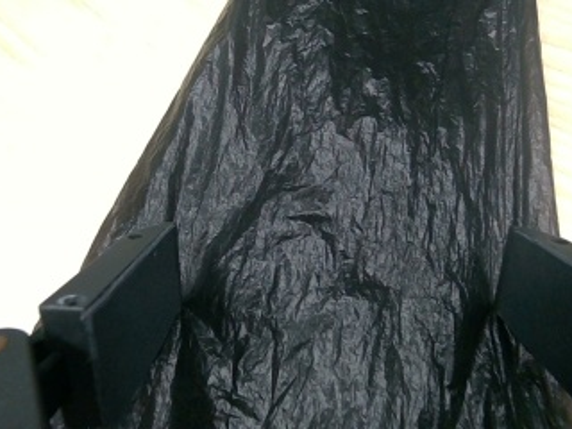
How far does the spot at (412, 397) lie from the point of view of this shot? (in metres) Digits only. 0.08
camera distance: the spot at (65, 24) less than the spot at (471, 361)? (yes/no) no
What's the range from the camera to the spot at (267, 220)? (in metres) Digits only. 0.10
